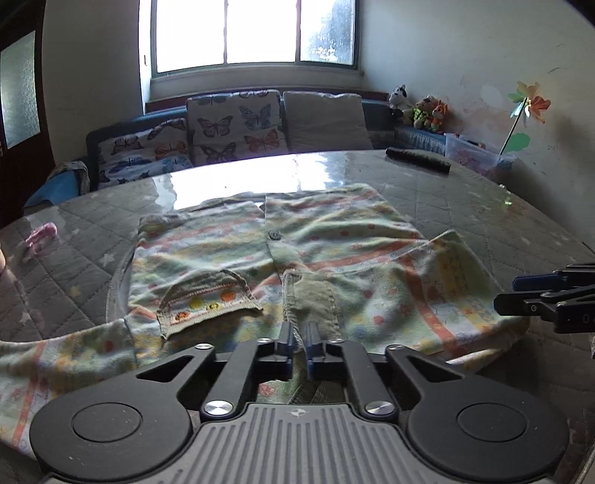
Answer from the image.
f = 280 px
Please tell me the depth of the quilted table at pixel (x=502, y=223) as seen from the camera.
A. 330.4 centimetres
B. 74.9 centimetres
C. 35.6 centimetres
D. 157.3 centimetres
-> C. 35.6 centimetres
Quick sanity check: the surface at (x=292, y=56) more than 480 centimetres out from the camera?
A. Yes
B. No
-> B. No
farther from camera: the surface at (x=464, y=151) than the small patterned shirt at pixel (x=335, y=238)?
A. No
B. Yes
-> B. Yes
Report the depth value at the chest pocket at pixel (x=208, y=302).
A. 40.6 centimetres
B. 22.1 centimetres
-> B. 22.1 centimetres
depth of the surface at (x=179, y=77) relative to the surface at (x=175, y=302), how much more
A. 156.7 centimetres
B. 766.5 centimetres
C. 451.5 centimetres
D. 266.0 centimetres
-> A. 156.7 centimetres
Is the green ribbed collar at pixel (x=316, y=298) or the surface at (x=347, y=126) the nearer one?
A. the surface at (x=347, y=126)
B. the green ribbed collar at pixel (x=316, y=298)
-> B. the green ribbed collar at pixel (x=316, y=298)
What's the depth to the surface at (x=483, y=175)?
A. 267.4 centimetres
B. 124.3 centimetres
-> B. 124.3 centimetres
